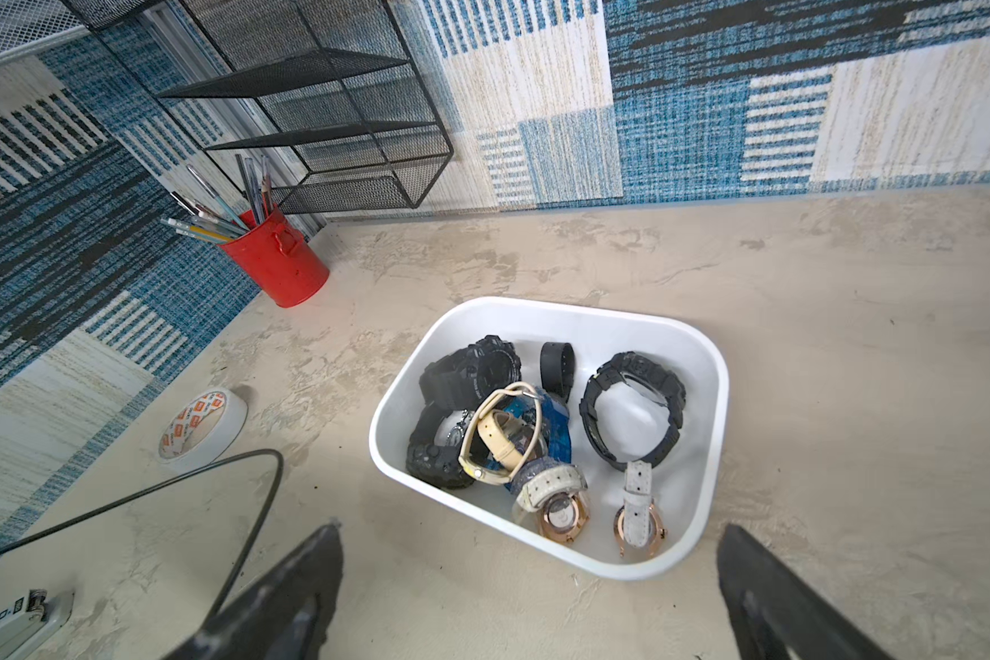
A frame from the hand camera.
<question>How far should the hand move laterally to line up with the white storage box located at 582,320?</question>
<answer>4.0 cm to the right.</answer>
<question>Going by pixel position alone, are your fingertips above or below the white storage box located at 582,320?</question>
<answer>Below.</answer>
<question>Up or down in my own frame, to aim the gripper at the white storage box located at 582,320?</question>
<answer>Down.</answer>
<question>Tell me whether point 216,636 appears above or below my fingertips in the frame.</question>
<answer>Below.</answer>
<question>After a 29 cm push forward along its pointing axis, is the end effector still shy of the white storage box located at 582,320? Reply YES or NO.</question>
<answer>NO.</answer>
